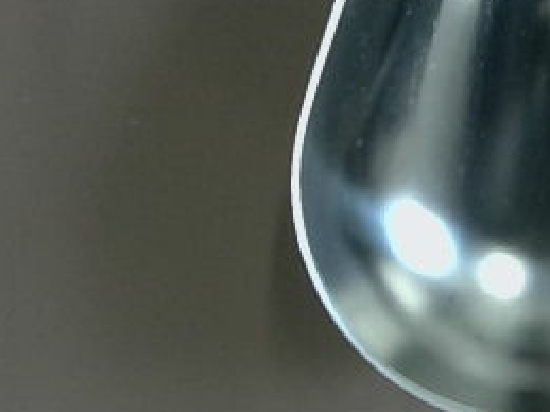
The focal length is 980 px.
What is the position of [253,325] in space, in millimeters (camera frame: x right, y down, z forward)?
(-5, 29, 243)

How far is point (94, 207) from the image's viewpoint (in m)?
0.246

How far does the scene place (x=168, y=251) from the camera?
0.802 ft

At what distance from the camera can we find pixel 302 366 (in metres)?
0.242

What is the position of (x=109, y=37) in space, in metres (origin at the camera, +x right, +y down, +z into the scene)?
(-0.039, -0.040, 0.239)

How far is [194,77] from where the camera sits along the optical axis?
0.236 metres

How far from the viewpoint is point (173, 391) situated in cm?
25.0

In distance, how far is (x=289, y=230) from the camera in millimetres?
237

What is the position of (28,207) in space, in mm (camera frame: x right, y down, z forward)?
(-59, 0, 250)

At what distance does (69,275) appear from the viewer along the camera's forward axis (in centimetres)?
25.0

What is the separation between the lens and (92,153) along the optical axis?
0.802 feet

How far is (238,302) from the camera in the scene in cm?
24.3
